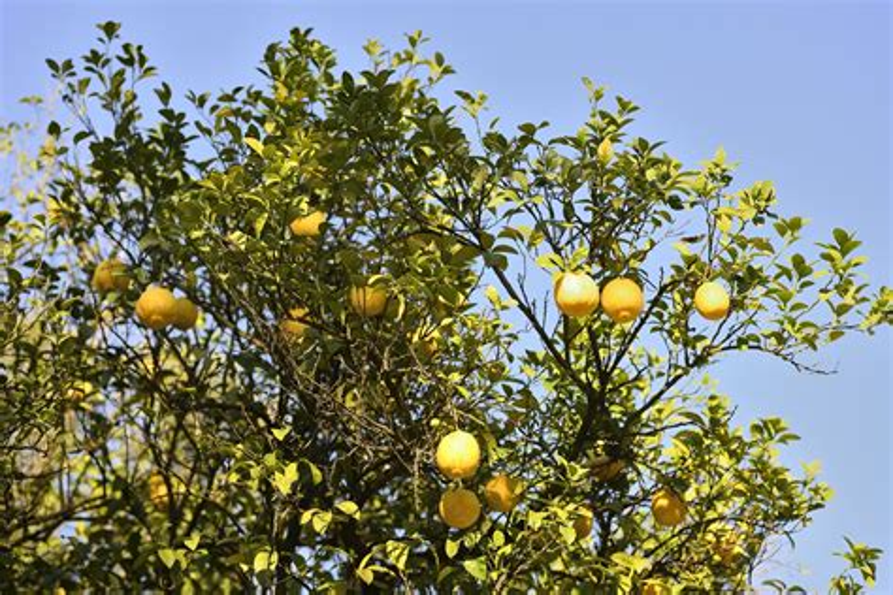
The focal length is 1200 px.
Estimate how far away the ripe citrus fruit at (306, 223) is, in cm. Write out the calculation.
Edges: (291, 230), (326, 218)
Actual size ≈ 13.2 cm
Size in the image = √((326 − 291)² + (230 − 218)²) = 37 px
Depth = focal length × actual size / size in the image = 1200 × 13.2 / 37 = 428.1 cm
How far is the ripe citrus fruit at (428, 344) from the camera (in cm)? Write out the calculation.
Edges: (412, 338), (441, 338)
Actual size ≈ 10.5 cm
Size in the image = 441 − 412 = 29 px
Depth = focal length × actual size / size in the image = 1200 × 10.5 / 29 = 434.5 cm
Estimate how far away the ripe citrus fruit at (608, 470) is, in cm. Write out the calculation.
Edges: (591, 468), (623, 468)
Actual size ≈ 11.8 cm
Size in the image = 623 − 591 = 32 px
Depth = focal length × actual size / size in the image = 1200 × 11.8 / 32 = 442.5 cm
